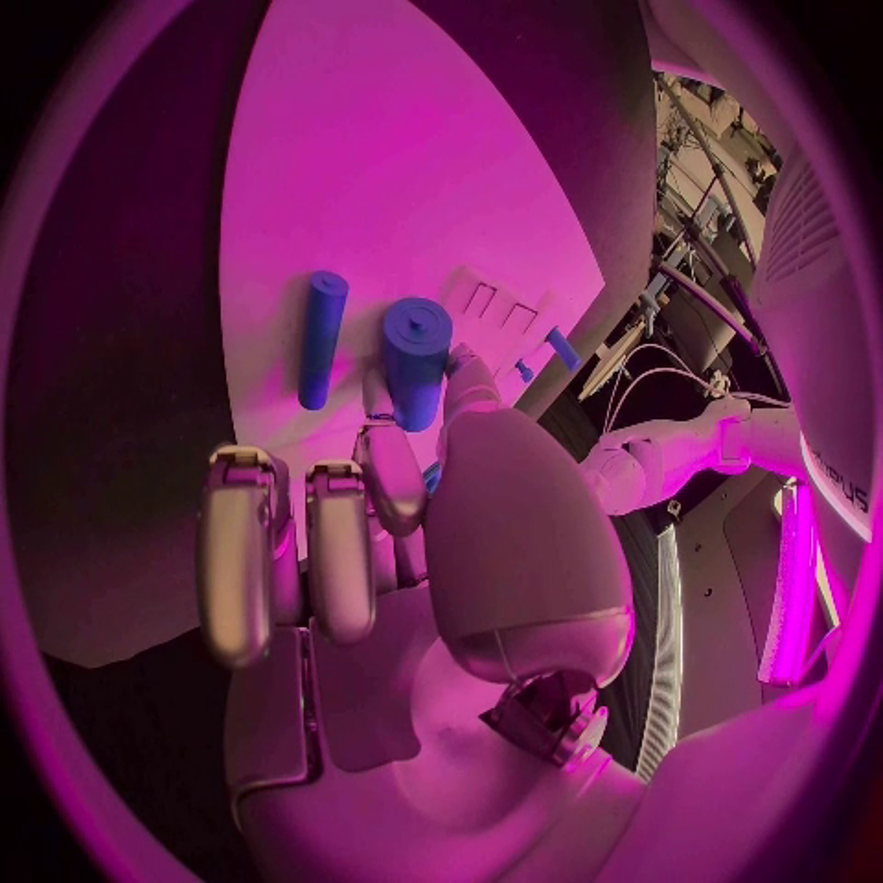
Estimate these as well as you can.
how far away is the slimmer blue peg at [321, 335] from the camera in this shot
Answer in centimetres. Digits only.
8.2
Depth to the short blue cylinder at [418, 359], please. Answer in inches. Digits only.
4.1
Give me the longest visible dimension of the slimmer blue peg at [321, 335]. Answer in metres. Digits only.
0.049
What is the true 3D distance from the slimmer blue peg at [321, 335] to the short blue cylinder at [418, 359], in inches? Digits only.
1.6
